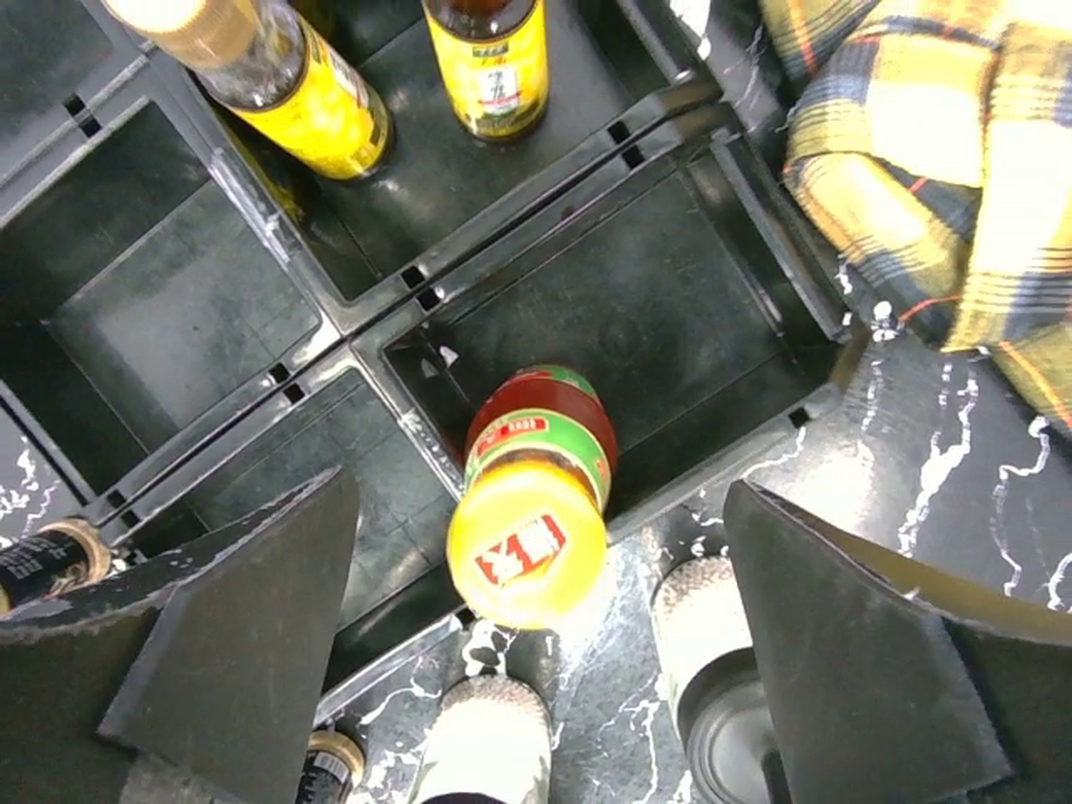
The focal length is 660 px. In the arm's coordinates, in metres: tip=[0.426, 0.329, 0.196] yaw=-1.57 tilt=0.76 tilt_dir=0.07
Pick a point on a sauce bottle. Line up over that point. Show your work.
Sauce bottle: pixel (489, 42)
Spot straight below the gripper: (534, 494)
Gap right in the picture ≈ -0.018 m
Gap up in the picture ≈ 0.127 m
Picture right, in the arm's axes = (cos(yaw), sin(yaw)) = (cos(-1.57), sin(-1.57)) = (0.001, -1.000)
Picture up, in the arm's axes = (-sin(yaw), cos(yaw)) = (1.000, 0.001)
Move = gap right × picture right + gap up × picture up = -0.018 × (0.001, -1.000) + 0.127 × (1.000, 0.001) = (0.127, 0.018) m
New position = tip + move = (0.426, 0.329) + (0.127, 0.018) = (0.553, 0.347) m
Length of the move = √(0.127² + 0.018²) = 0.128 m
Lined up already (within 0.02 m)? 0.128 ≥ 0.02, so no
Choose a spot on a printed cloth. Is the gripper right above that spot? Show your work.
Printed cloth: pixel (928, 163)
Spot straight below the gripper: (534, 494)
Gap right in the picture ≈ 0.148 m
Gap up in the picture ≈ 0.103 m
Picture right, in the arm's axes = (cos(yaw), sin(yaw)) = (cos(-1.57), sin(-1.57)) = (0.001, -1.000)
Picture up, in the arm's axes = (-sin(yaw), cos(yaw)) = (1.000, 0.001)
Move = gap right × picture right + gap up × picture up = 0.148 × (0.001, -1.000) + 0.103 × (1.000, 0.001) = (0.103, -0.148) m
New position = tip + move = (0.426, 0.329) + (0.103, -0.148) = (0.529, 0.181) m
Length of the move = √(0.103² + (-0.148)²) = 0.180 m
Lined up (within 0.02 m)? 0.180 ≥ 0.02, so no
